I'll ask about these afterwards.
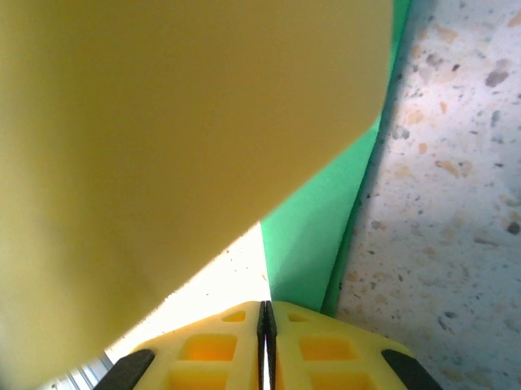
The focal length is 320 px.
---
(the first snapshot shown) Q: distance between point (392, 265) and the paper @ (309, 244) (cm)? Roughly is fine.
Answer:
Just about 2 centimeters.
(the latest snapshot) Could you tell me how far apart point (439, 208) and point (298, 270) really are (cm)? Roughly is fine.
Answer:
The distance is about 4 centimeters.
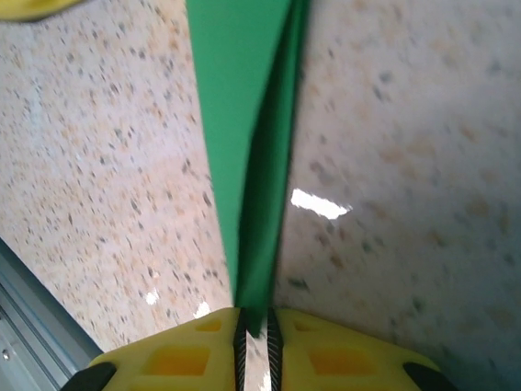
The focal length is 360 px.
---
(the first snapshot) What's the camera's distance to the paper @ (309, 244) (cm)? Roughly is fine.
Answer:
Roughly 9 centimeters from the viewpoint.
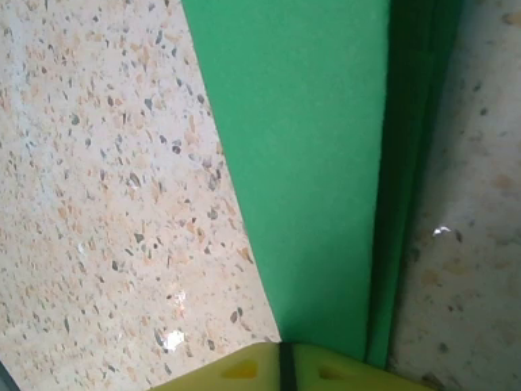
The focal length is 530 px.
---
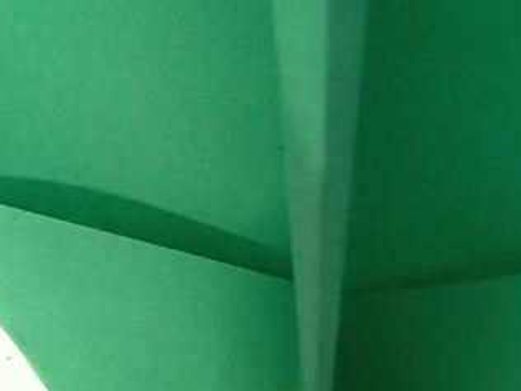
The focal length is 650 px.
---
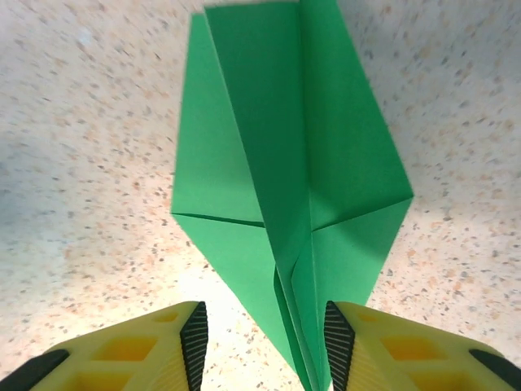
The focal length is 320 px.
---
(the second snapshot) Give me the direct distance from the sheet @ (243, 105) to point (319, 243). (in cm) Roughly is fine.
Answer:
They're about 4 centimeters apart.
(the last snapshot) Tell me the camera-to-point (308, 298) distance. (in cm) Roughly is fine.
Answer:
The camera is 15 centimeters from point (308, 298).
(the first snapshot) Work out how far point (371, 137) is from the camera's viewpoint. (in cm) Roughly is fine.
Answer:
Estimated at 7 centimeters.
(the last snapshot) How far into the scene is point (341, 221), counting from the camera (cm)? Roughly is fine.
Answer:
14 centimeters, roughly.
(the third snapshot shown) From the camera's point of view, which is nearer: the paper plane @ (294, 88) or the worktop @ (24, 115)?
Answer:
The paper plane is closer to the camera.
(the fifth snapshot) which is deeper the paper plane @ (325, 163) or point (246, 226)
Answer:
I'd go with point (246, 226).
